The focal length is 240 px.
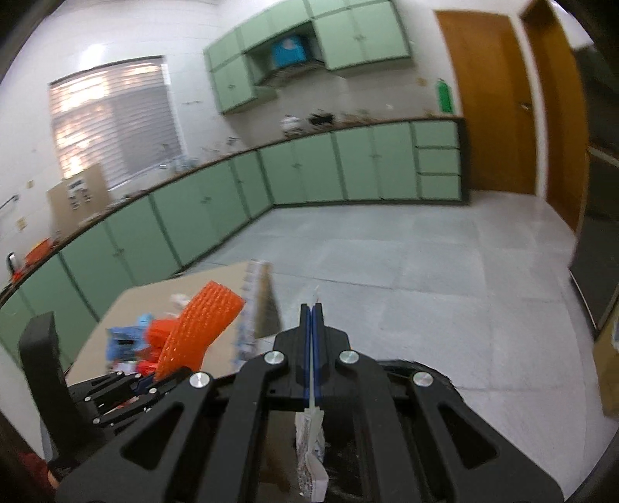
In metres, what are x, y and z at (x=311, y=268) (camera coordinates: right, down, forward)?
(0.002, 0.096, 1.457)

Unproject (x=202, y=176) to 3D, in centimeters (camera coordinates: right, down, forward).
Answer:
(-96.6, -68.5, 188.1)

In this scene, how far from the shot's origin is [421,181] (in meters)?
1.79

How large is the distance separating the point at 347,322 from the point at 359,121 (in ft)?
5.78

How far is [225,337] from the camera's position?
369 millimetres

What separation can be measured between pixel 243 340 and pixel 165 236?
1691mm

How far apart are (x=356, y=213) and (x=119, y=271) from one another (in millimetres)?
1999

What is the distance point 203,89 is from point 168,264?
2.17 metres

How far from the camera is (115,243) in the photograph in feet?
4.19

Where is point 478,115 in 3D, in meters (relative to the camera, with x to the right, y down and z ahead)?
(1.617, -1.321, 1.562)

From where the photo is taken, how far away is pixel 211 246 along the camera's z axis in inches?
80.29

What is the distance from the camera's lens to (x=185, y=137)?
2141mm

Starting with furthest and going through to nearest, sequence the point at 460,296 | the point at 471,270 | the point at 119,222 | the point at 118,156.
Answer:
the point at 118,156
the point at 119,222
the point at 471,270
the point at 460,296

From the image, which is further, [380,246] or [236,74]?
[236,74]

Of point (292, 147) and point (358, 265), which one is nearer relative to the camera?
point (358, 265)

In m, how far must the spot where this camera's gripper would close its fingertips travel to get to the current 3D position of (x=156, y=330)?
0.34

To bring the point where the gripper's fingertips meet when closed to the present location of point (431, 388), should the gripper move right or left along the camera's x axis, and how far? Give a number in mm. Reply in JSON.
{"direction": "right", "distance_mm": 37}

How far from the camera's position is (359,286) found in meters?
1.20

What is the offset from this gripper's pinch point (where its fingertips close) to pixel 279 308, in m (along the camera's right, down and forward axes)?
(-0.162, 0.250, 1.076)

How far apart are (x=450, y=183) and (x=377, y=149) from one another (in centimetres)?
68.4

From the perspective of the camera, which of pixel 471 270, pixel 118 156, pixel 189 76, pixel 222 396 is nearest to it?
pixel 222 396

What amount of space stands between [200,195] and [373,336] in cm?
179.5

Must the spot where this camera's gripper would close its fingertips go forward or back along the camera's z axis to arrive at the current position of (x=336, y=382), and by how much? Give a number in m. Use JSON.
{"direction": "back", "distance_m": 0.057}

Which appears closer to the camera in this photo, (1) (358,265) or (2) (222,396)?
(2) (222,396)

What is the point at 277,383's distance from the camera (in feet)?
0.24

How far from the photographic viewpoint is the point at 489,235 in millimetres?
1258

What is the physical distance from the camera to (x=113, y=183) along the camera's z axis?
154.7cm
